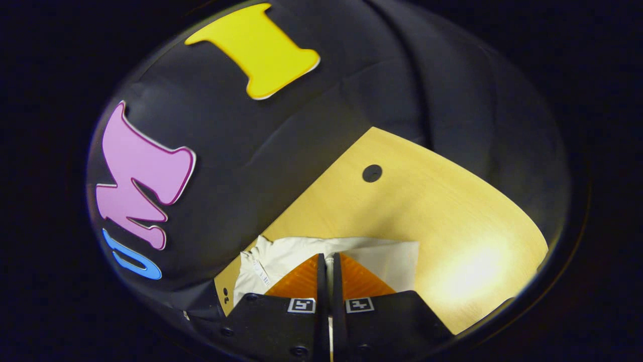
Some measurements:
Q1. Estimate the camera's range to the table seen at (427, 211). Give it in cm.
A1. 27.4 cm.

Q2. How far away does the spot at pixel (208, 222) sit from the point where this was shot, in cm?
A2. 34.5 cm.

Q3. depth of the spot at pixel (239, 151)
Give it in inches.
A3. 11.7 in.

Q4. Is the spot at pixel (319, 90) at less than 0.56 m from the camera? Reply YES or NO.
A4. YES.

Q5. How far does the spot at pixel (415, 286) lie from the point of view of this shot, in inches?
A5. 7.9 in.

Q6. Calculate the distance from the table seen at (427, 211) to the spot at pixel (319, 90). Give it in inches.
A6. 14.8 in.

